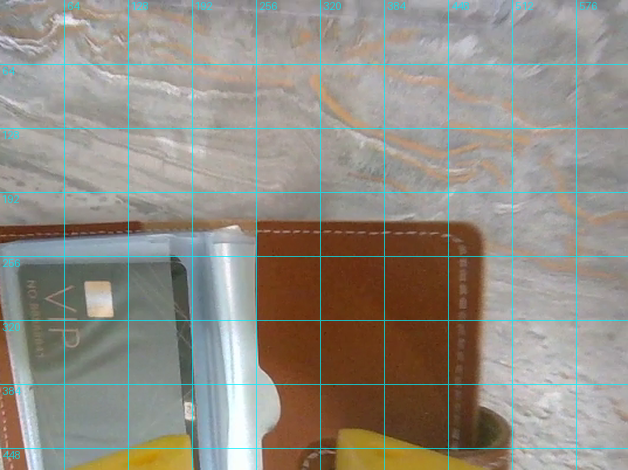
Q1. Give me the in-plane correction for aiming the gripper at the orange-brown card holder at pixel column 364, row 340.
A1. 1.0 in right, then 0.4 in up

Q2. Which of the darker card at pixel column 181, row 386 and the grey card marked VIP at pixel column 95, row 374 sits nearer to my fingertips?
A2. the darker card

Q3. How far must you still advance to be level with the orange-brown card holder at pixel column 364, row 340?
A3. 1.1 in

